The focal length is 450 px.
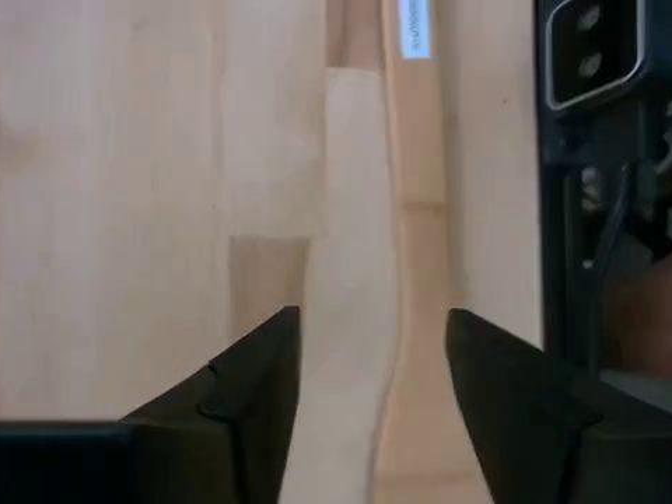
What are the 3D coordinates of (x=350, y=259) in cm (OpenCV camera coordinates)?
(0.6, 0.3, 19.1)

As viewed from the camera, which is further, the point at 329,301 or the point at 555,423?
the point at 329,301

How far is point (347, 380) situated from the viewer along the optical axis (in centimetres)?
18.8

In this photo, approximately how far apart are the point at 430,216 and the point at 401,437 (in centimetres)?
9.4

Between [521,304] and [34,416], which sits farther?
[521,304]

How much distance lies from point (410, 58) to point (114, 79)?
4.85 inches

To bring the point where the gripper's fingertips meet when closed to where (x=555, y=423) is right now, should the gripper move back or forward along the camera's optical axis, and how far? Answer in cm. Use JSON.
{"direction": "back", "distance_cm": 4.6}

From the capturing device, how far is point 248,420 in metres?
0.064

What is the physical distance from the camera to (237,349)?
0.262 feet

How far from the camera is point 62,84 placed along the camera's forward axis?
0.567 feet

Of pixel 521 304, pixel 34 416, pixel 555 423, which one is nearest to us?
pixel 555 423

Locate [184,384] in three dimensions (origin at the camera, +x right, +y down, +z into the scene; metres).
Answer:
(-0.023, 0.020, 0.067)

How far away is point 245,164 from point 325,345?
3.18 inches

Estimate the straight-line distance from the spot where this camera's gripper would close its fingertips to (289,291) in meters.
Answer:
0.081

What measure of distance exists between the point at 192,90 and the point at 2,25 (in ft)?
0.239

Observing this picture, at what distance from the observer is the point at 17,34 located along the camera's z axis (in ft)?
0.560

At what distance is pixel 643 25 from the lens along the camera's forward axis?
0.156 metres

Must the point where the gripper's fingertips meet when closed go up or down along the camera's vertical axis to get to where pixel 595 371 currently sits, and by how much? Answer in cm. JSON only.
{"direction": "down", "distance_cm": 3.2}

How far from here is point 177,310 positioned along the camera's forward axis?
0.177 metres

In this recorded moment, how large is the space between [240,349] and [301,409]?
0.114 meters

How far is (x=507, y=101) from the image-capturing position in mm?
207

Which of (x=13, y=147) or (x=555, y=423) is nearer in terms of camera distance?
(x=555, y=423)

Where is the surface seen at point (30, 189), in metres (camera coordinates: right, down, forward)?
(-0.115, -0.024, 0.169)

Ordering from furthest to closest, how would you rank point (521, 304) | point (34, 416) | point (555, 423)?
point (521, 304), point (34, 416), point (555, 423)

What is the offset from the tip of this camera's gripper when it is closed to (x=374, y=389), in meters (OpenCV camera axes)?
(0.007, 0.038, 0.080)

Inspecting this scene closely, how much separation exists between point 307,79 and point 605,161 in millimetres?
126

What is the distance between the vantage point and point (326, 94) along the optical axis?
0.631 feet
